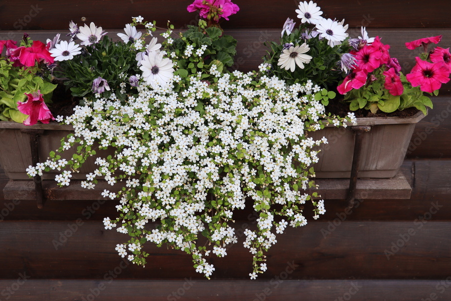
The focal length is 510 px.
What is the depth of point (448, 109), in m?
1.08
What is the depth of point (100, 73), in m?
0.89
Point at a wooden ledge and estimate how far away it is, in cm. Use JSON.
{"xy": [323, 189], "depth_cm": 92.7}
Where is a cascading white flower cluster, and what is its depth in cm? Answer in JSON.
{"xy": [204, 162], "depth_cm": 85.8}
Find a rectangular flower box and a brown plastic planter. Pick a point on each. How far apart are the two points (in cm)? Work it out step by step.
Rectangular flower box: pixel (371, 150), depth ≈ 91.1 cm
Brown plastic planter: pixel (21, 146), depth ≈ 90.9 cm
Gap in the image plane ≈ 62.0 cm
Depth gap = 91.1 - 90.9 = 0.2 cm
Straight-line distance = √(gap in the image plane² + depth gap²) = √(62.0² + 0.2²) = 62.0 cm
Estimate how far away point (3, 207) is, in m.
1.14
